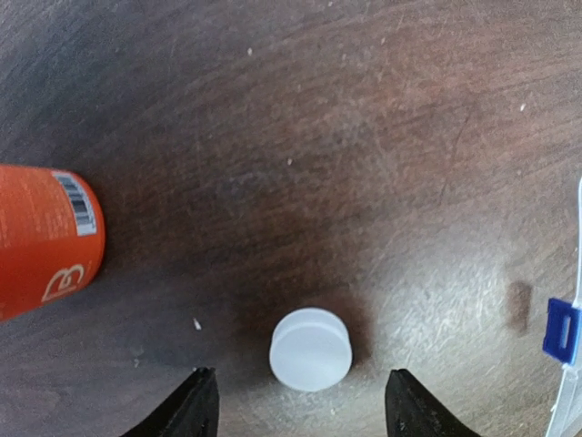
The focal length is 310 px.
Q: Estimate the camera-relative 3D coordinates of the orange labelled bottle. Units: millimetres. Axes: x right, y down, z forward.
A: -79, 4, 71
